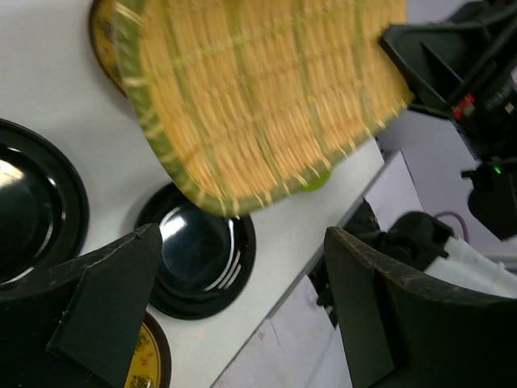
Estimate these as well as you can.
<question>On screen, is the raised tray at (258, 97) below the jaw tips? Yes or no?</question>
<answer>No.</answer>
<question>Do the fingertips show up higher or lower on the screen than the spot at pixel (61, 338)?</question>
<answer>The fingertips are higher in the photo.</answer>
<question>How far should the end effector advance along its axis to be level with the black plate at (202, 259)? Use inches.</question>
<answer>I'd say 3.4 in.</answer>
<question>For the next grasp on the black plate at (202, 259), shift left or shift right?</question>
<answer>Pretty sure it's left.</answer>
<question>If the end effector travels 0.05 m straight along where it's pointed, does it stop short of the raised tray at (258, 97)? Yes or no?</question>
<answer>Yes</answer>
